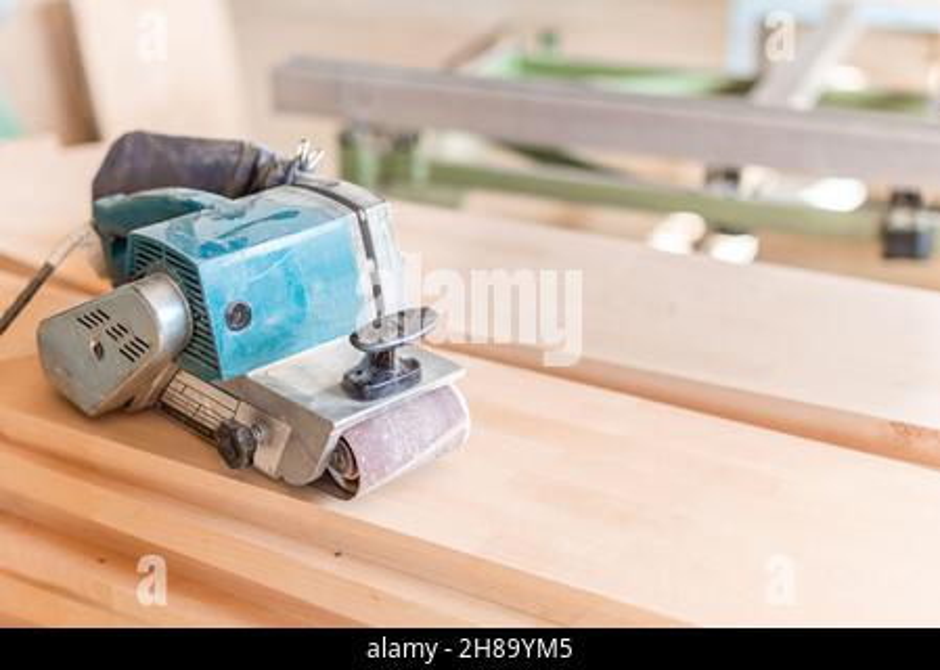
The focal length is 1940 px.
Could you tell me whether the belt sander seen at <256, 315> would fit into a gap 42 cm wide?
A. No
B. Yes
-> B
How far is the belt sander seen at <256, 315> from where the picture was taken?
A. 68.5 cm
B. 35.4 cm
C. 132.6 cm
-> C
